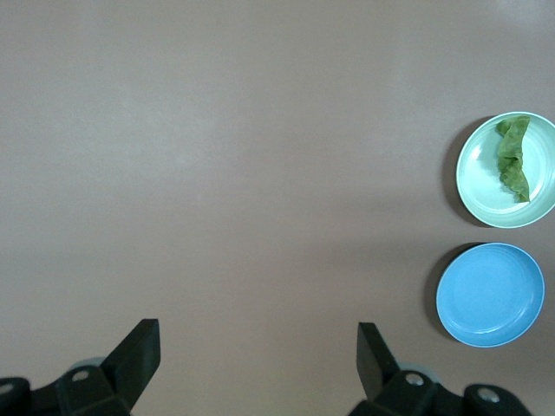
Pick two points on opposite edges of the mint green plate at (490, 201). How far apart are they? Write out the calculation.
Physical span ~ 19.6 cm
Edge pixels: (505, 113), (505, 227)
Span in the image = 227 - 113 = 114 px
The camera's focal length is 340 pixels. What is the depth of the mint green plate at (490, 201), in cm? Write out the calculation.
Depth = focal length * physical span / span in the image = 340 * 19.6 / 114 = 58.5 cm
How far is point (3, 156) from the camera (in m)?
0.564
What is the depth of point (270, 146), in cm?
57.6
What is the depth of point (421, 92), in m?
0.573
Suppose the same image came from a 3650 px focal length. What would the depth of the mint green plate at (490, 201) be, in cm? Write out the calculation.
Depth = focal length * physical span / span in the image = 3650 * 19.6 / 114 = 627.5 cm
